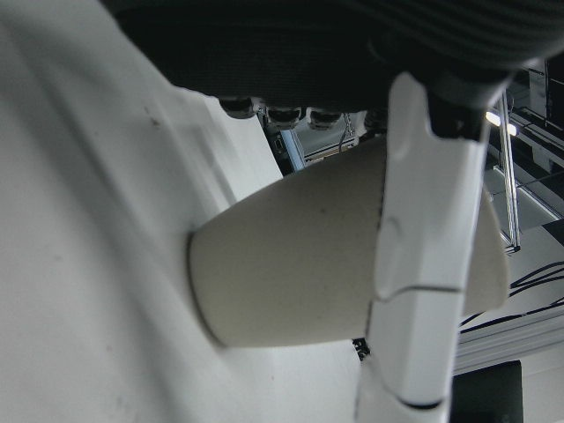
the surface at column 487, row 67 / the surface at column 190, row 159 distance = 0.160 m
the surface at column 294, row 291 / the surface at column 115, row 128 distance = 0.083 m
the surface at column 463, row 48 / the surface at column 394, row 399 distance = 0.069 m
